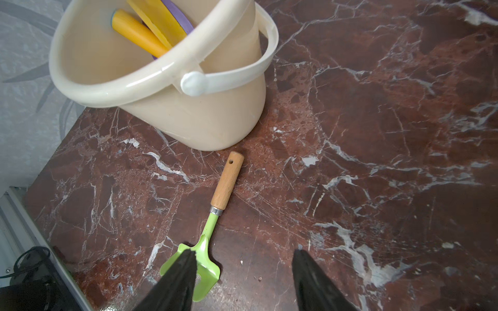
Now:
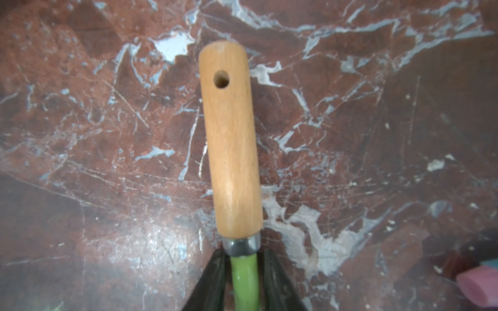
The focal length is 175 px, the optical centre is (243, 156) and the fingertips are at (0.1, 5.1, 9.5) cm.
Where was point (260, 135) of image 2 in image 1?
[344, 205]
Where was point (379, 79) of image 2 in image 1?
[410, 193]
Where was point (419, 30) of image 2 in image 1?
[434, 175]
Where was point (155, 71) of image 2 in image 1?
[300, 169]
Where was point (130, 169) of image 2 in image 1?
[283, 204]
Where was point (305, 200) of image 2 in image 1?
[366, 242]
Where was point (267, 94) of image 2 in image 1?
[349, 188]
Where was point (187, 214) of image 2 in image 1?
[304, 231]
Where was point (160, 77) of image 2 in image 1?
[302, 171]
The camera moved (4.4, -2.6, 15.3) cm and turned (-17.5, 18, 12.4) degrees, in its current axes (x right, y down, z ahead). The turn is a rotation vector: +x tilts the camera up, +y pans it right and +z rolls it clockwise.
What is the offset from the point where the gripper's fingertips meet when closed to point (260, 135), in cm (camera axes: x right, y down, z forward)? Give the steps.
Same point in image 1: (344, 205)
Lens distortion: small
Corrected for the turn = (344, 205) rotated by (17.5, -18, -12.4) degrees = (280, 134)
Disparity in x = 280 − 260 = 20 px
Pixels from centre = 280 − 243 = 37 px
Depth = (focal length × move right − pixels from centre × move ahead) ÷ disparity = (175 × 4.4 − 37 × 15.3) ÷ 20 = (770 − 566.1) ÷ 20 = 203.9 ÷ 20 = 10.2 cm
Right of the camera = (x − centre x) × depth ÷ focal length = (260 − 243) × 10.2 ÷ 175 = 1.0 cm
Down from the camera = (y − centre y) × depth ÷ focal length = (135 − 156) × 10.2 ÷ 175 = -1.2 cm
Offset = (right, down, depth) − fingertips = (1.0, -1.2, 10.2) − (0.1, 5.1, 9.5) = (0.9, -6.3, 0.7) cm
Between the fingers? no
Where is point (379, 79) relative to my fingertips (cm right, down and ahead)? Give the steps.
Same point in image 1: (410, 193)
Lens distortion: small
Corrected for the turn = (410, 193) rotated by (17.5, -18, -12.4) degrees = (326, 112)
Disparity in x = 326 − 379 = -53 px
Pixels from centre = 326 − 243 = 83 px
Depth = (focal length × move right − pixels from centre × move ahead) ÷ disparity = (175 × 4.4 − 83 × 15.3) ÷ (-53) = (770 − 1269.9) ÷ (-53) = -499.9 ÷ (-53) = 9.4 cm
Right of the camera ≈ 7.4 cm
Down from the camera ≈ -3.9 cm
Offset = (right, down, depth) − fingertips = (7.4, -3.9, 9.4) − (0.1, 5.1, 9.5) = (7.3, -9.0, -0.1) cm
Between the fingers? no
